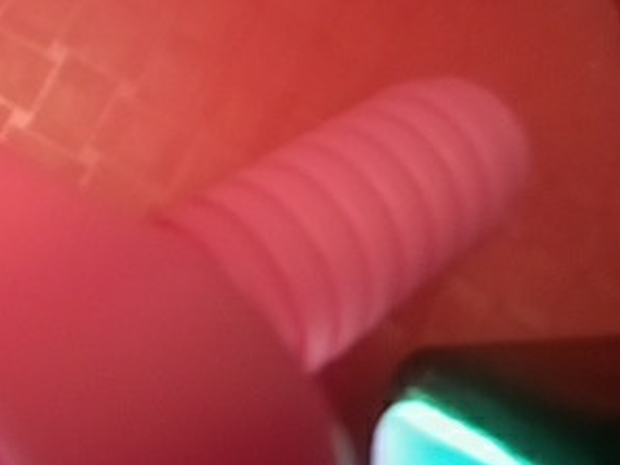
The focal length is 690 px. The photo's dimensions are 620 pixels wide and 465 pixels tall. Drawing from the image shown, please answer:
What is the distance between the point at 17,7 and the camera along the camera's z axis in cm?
6.9

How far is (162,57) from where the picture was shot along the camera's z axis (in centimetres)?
7.5

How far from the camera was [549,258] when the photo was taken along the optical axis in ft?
0.298

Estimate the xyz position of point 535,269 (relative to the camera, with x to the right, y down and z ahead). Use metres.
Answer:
(0.027, 0.004, 0.090)

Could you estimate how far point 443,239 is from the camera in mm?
73

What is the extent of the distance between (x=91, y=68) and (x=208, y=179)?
0.018 m

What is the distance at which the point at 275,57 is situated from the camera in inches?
3.14

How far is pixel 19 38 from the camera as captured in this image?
2.73 inches

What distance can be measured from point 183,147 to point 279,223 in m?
0.018

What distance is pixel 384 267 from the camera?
69 millimetres

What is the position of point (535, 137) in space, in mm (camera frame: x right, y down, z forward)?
(27, -12, 91)

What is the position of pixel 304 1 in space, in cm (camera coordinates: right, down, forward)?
(0.0, -2.7, 8.2)

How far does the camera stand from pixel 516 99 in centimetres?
9.0

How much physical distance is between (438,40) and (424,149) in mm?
22

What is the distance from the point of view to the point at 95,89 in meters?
0.072
